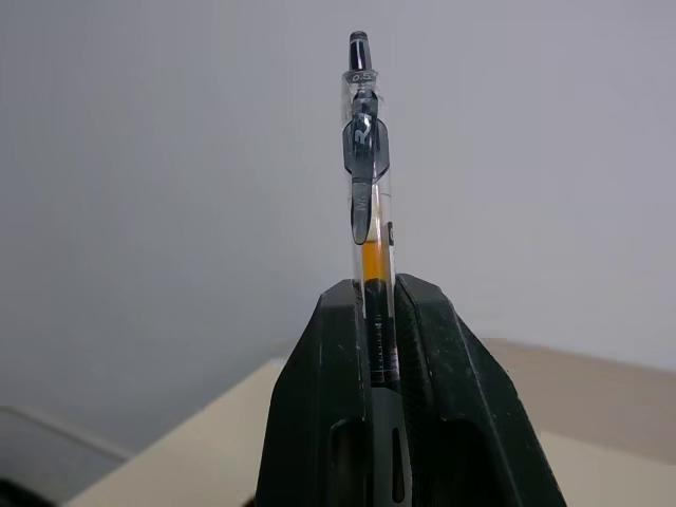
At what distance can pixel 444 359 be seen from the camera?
0.214ft

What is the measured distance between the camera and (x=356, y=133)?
0.104 metres

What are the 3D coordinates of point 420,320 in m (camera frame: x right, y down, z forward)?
(0.014, 0.012, 0.073)

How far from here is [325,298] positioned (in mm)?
82

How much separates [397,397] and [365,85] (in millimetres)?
77

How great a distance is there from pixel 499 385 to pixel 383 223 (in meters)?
0.048

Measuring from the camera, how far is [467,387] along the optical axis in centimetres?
6.1

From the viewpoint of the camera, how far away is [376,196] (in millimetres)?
102

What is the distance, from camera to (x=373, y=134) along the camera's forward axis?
10.4 cm

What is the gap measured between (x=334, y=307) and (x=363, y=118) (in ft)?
0.172

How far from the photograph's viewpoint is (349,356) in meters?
0.066

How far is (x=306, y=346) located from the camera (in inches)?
2.74

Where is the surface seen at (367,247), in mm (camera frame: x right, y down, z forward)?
(6, -2, 97)
